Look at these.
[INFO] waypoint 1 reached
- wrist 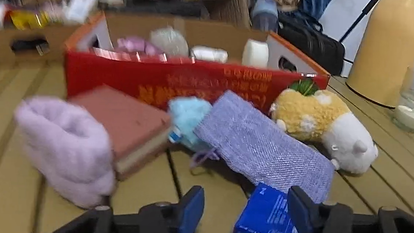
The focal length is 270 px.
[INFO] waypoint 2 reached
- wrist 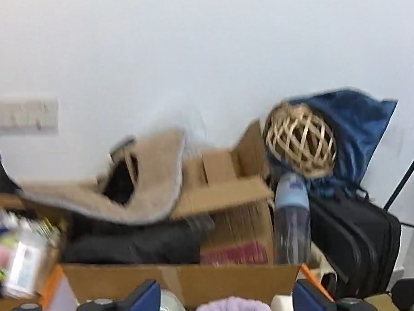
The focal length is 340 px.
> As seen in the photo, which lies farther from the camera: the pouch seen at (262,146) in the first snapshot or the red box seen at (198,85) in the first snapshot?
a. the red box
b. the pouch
a. the red box
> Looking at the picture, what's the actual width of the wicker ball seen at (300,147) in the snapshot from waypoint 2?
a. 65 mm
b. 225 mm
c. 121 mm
b. 225 mm
